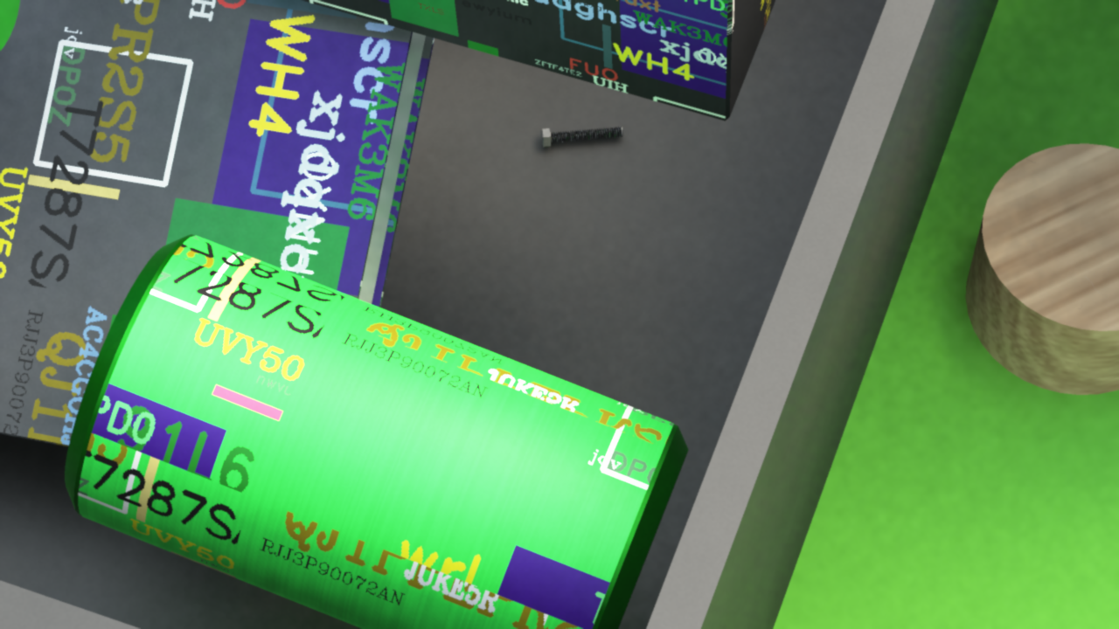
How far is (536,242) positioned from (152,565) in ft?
0.43

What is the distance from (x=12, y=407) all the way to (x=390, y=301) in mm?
109

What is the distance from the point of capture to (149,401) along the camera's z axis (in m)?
0.63

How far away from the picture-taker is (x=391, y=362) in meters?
0.64

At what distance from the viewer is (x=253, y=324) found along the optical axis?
0.64 meters

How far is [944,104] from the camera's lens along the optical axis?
748 mm

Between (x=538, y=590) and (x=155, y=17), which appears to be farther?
(x=155, y=17)

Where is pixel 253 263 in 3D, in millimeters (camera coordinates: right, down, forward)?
(-66, -11, 656)

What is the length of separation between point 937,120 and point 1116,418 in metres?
0.09

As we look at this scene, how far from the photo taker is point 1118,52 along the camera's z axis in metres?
0.82

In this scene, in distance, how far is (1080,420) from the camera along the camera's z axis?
0.77m

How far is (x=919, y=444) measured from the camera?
0.76 metres

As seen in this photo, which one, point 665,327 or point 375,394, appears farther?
point 665,327

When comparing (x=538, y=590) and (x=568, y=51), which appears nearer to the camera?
(x=538, y=590)

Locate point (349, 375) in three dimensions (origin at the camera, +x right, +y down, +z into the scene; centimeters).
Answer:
(-4.4, 1.3, 63.5)

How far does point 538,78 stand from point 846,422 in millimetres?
130

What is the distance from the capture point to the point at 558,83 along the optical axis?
812mm
